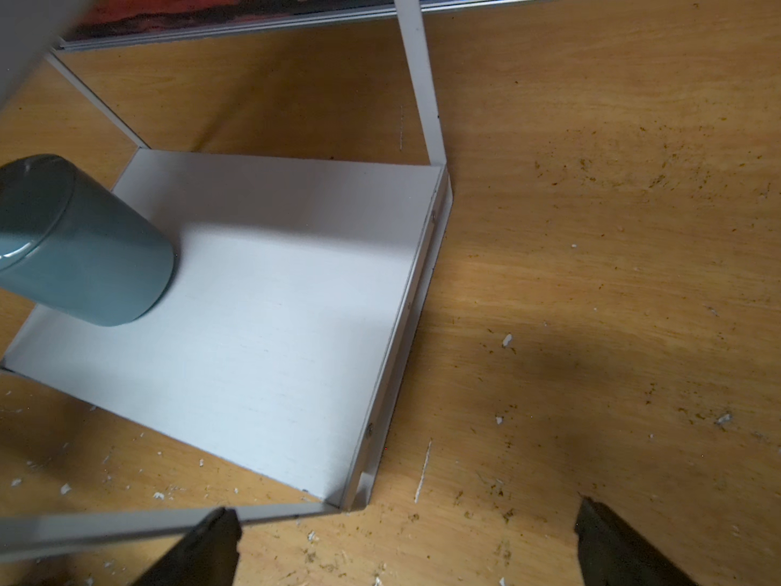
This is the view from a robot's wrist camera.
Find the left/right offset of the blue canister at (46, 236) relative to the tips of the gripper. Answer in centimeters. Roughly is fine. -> left: 18cm
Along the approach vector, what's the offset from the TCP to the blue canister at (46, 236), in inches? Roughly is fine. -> 5in
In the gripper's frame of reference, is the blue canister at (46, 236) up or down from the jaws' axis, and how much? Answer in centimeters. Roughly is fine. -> up: 4cm
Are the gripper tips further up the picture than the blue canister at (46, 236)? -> no
